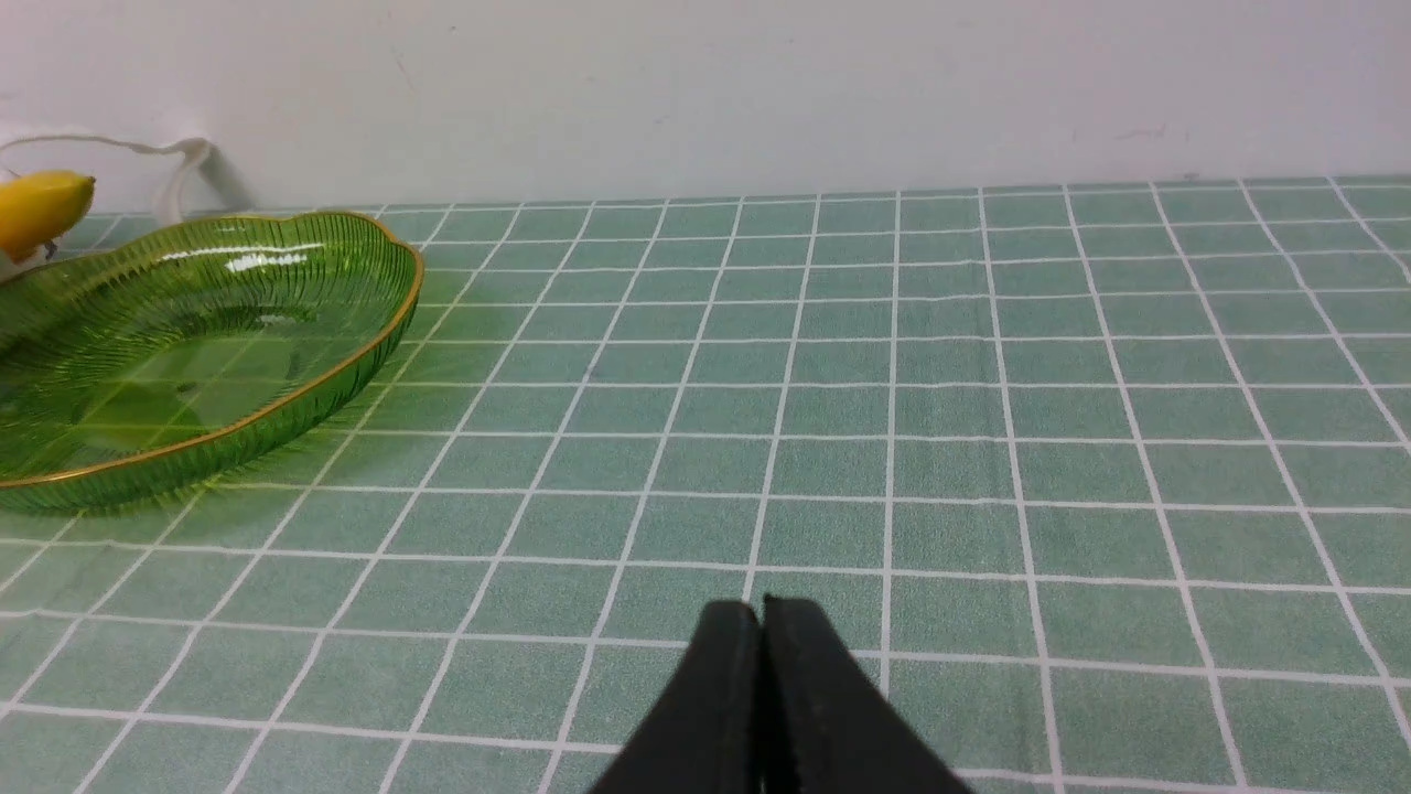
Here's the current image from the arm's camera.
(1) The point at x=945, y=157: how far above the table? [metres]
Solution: 0.019
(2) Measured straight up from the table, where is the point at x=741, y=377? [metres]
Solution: 0.000
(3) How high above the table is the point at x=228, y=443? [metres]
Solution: 0.025
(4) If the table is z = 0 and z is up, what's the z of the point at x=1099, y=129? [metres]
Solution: 0.032
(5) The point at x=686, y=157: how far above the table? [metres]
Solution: 0.025
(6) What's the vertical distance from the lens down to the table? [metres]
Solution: 0.234
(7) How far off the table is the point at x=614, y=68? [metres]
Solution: 0.079
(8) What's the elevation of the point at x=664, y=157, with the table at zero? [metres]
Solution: 0.025
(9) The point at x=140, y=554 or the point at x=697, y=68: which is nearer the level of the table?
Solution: point at x=140, y=554
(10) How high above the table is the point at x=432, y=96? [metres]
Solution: 0.068
